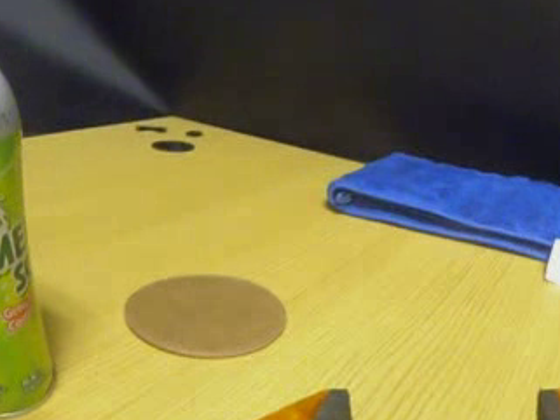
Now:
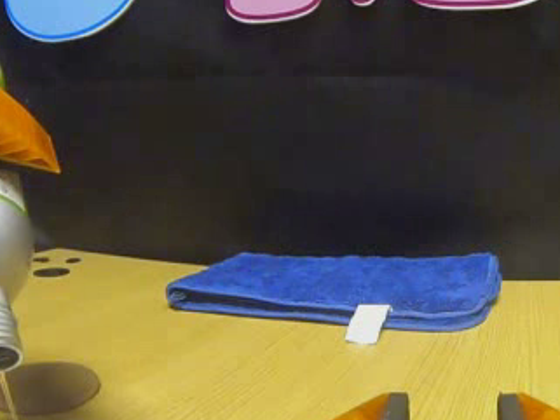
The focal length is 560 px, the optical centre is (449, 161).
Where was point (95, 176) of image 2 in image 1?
[241, 47]
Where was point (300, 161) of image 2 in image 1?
[496, 71]
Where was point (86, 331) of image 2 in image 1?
[240, 229]
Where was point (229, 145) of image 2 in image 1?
[418, 41]
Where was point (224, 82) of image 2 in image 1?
out of view
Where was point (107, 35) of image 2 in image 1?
out of view
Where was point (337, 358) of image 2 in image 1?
[540, 295]
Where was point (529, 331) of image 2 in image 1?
out of view
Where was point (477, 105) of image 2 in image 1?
out of view
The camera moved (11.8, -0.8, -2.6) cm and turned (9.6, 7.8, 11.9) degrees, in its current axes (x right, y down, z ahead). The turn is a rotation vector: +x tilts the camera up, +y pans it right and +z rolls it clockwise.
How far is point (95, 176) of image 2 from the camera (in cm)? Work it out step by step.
Same point in image 1: (241, 47)
Lens distortion: too large to triangulate
Estimated depth ≈ 61.6 cm
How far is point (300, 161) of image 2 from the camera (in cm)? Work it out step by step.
Same point in image 1: (496, 71)
Lens distortion: too large to triangulate
Estimated depth ≈ 58.5 cm
